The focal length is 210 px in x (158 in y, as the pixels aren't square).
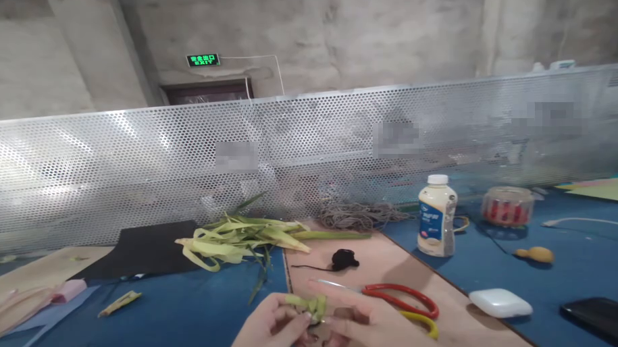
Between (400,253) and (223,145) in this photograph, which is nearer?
(400,253)

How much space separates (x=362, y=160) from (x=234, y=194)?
418mm

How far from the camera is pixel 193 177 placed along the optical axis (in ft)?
1.952

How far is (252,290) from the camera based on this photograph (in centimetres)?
36.0

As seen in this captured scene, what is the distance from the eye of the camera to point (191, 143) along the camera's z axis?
0.576 m

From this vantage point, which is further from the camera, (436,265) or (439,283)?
(436,265)

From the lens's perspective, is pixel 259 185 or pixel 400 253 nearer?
pixel 400 253

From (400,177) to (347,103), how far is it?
0.356 m

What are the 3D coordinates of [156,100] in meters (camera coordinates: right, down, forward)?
(-1.597, -1.017, 2.132)

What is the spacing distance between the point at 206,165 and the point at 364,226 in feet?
1.644

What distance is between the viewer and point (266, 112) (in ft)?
1.936

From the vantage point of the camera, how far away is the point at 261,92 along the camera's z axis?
2.345 m

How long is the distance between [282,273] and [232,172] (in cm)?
38.1

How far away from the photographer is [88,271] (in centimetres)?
43.9

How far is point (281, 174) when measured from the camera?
25.21 inches

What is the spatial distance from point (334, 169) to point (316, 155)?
0.286 ft

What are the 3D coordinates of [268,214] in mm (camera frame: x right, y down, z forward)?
(-132, 174, 663)

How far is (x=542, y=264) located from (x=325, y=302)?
17.00 inches

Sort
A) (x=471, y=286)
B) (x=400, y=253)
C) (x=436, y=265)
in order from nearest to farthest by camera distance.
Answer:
(x=471, y=286), (x=436, y=265), (x=400, y=253)

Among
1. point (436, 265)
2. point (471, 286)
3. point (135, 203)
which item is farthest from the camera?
point (135, 203)

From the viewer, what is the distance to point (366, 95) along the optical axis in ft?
2.092

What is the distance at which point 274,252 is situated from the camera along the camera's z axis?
0.494 m

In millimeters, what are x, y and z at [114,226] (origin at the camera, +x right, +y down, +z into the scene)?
(-601, 218, 581)
